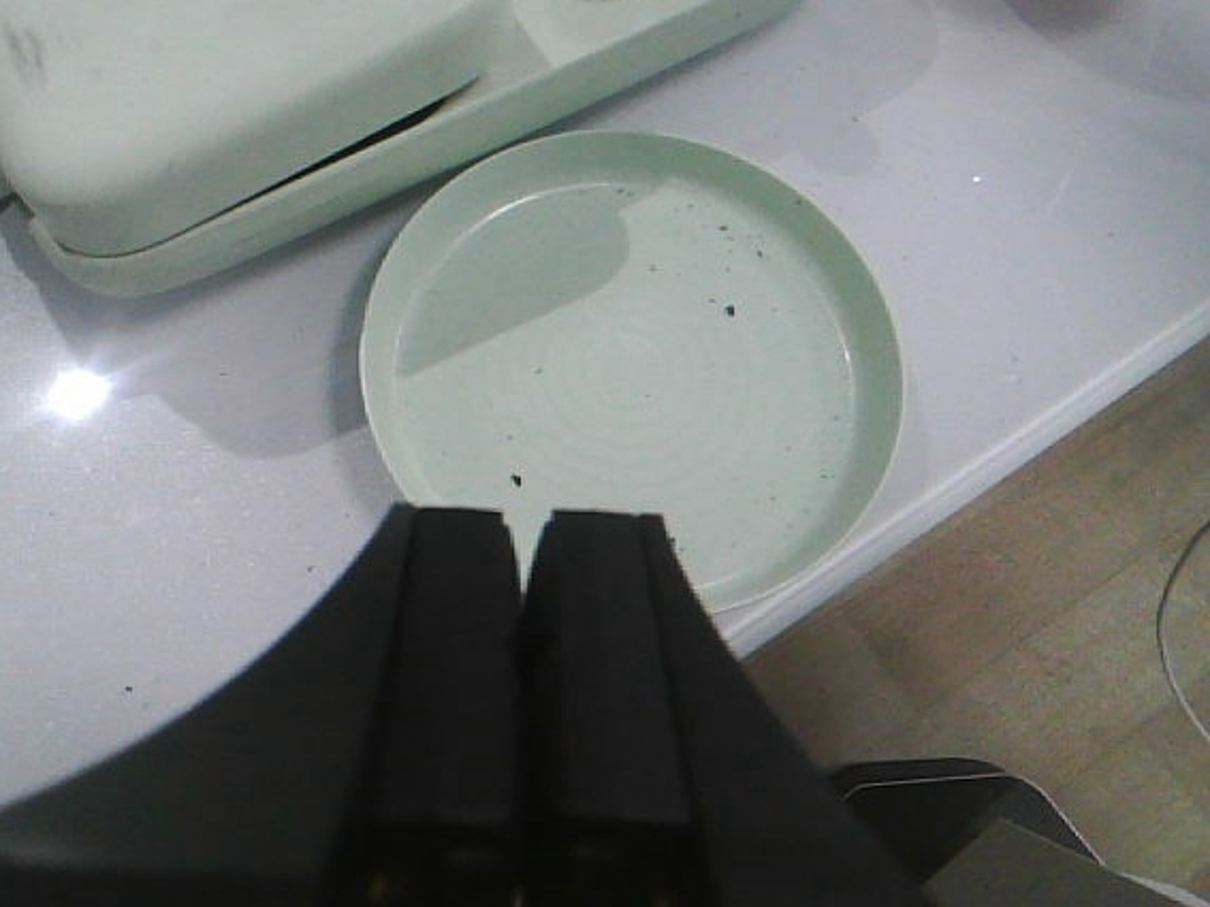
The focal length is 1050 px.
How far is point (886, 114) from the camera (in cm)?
43.9
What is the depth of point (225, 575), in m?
0.341
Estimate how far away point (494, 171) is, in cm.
39.0
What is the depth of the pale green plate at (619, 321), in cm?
36.2
